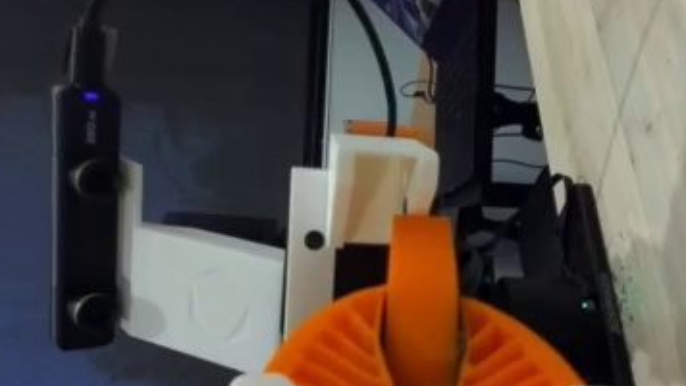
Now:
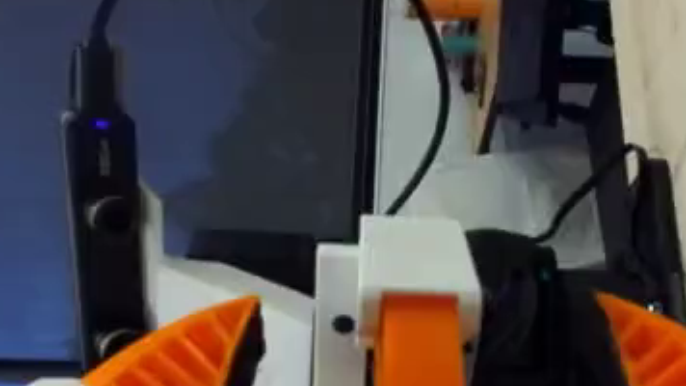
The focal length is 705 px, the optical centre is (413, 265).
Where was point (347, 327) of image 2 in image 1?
[319, 242]
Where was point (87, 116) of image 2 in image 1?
[78, 87]
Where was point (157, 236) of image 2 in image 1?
[136, 200]
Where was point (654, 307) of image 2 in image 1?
[584, 304]
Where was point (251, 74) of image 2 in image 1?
[194, 195]
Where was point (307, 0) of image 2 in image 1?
[251, 129]
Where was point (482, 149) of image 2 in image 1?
hidden
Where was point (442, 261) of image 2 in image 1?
[405, 149]
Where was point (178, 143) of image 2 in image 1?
hidden
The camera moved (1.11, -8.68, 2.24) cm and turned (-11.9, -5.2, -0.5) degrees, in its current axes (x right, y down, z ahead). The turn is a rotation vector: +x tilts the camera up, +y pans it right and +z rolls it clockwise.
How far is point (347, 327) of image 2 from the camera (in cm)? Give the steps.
Match in image 1: (319, 242)
Lens distortion: small
With the camera's turn undone = (319, 242) rotated by (11.9, 5.2, 0.5) degrees = (383, 92)
Disparity in y = 92 - 327 = -235 px
Pixels from centre = 92 - 265 = -173 px
Depth = (focal length × move down - pixels from centre × move ahead) / disparity = (705 × (-8.68) - (-173) × 2.24) / (-235) = (-6119.4 - (-387.52)) / (-235) = -5731.88 / (-235) = 24.4 cm
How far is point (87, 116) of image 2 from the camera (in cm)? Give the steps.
Match in image 1: (78, 87)
Lens distortion: small
With the camera's turn undone = (78, 87) rotated by (11.9, 5.2, 0.5) degrees = (133, -72)
Disparity in y = -72 - 116 = -188 px
Pixels from centre = -72 - 265 = -337 px
Depth = (focal length × move down - pixels from centre × move ahead) / disparity = (705 × (-8.68) - (-337) × 2.24) / (-188) = (-6119.4 - (-754.88)) / (-188) = -5364.52 / (-188) = 28.5 cm
